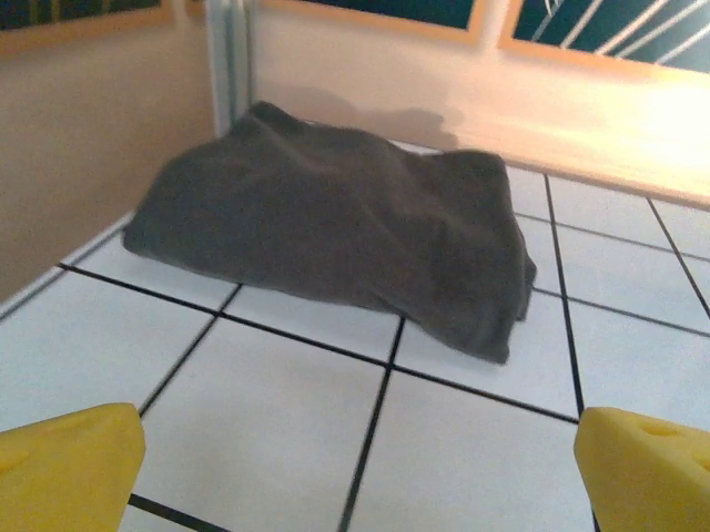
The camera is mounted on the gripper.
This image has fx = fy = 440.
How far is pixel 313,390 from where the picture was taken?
~21.3 centimetres
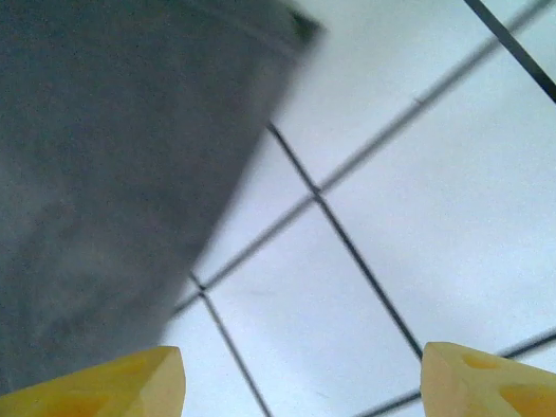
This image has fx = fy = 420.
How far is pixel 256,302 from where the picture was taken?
~22.9 centimetres
